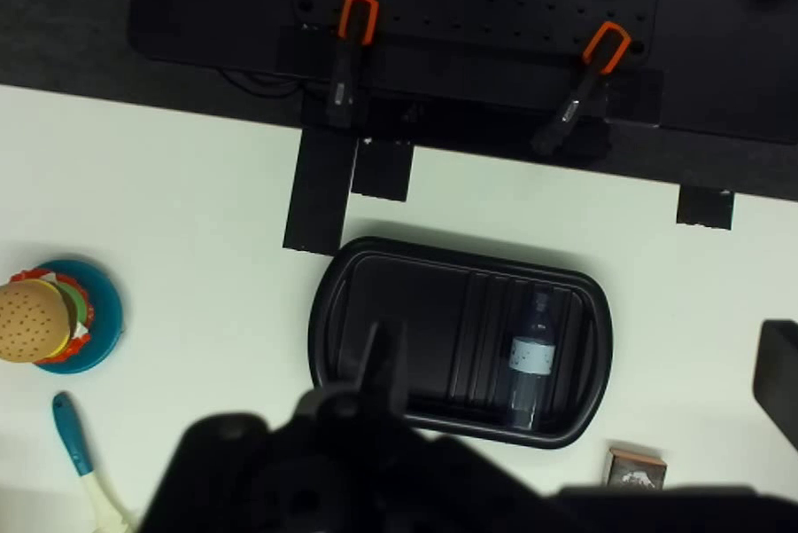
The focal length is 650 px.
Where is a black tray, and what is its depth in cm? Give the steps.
Pixel: (455, 293)
Edges: (311, 317), (609, 368)
Span in the image = sqrt((609 - 311)^2 + (368 - 317)^2) = 302 px
True span ≈ 25.9 cm
Distance = focal length * true span / span in the image = 650 * 25.9 / 302 = 55.7 cm
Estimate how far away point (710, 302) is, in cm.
58.3
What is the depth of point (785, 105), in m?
0.583
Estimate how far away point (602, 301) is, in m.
0.554
